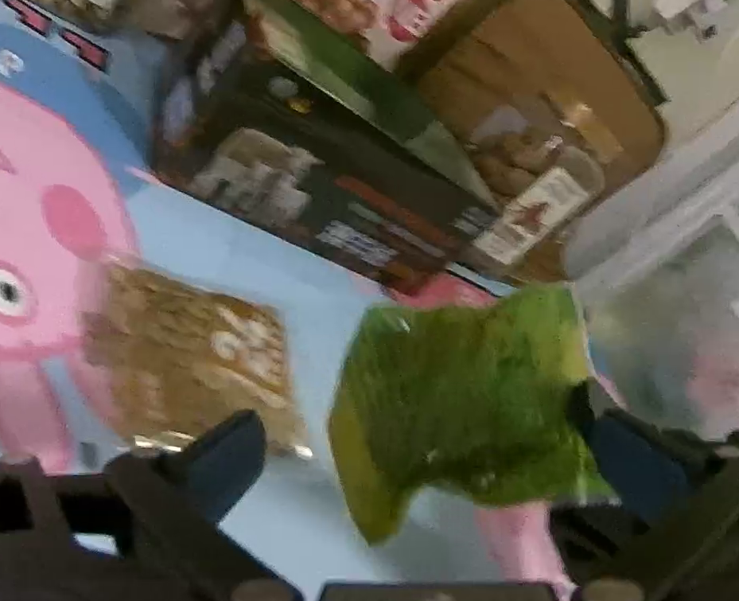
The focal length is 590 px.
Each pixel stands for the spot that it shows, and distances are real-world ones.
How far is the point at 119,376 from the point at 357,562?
0.375 feet

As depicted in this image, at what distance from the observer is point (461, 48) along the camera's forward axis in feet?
1.686

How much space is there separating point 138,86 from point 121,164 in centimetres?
7.7

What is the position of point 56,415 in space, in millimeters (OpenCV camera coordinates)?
(-98, 36, 164)

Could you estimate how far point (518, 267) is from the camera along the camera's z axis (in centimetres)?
61.6

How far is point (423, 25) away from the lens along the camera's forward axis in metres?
0.420

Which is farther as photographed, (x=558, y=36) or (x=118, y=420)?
(x=558, y=36)

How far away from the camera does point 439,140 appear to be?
1.405ft

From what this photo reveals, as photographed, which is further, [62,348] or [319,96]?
[319,96]

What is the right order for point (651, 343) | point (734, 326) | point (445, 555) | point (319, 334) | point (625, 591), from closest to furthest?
point (625, 591), point (445, 555), point (319, 334), point (734, 326), point (651, 343)

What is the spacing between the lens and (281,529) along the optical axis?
20.3 cm

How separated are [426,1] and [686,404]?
56.8 cm

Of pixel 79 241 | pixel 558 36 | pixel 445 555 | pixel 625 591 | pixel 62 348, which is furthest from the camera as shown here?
pixel 558 36

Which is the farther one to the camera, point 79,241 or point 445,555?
point 445,555

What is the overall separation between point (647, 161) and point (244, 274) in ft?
2.071

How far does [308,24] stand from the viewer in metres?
0.355

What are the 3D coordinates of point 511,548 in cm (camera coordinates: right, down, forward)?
(7.6, 13.8, 30.1)

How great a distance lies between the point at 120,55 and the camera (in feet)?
1.014

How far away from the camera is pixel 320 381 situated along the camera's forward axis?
27.4 centimetres

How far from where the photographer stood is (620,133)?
0.649m

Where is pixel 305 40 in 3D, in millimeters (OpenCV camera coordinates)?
(-45, -169, 361)

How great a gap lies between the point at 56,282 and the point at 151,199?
78mm

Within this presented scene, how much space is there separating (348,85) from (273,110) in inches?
6.01
